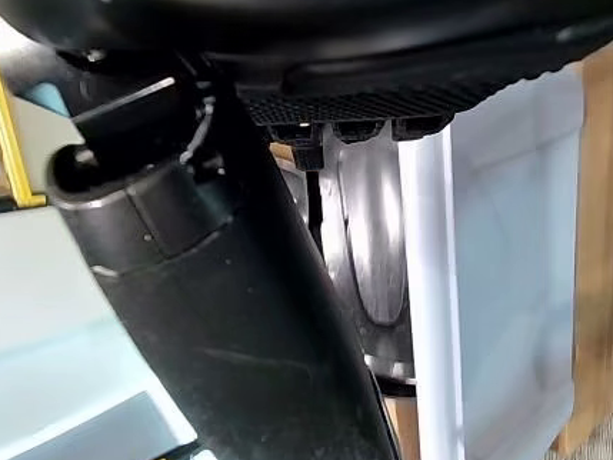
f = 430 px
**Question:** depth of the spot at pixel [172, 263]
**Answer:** ~60 mm

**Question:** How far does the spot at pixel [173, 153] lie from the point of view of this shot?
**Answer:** ~60 mm

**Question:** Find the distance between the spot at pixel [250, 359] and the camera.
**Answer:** ~67 mm

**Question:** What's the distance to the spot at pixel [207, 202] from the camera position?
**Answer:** ~60 mm

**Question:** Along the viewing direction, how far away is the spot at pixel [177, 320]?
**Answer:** ~63 mm

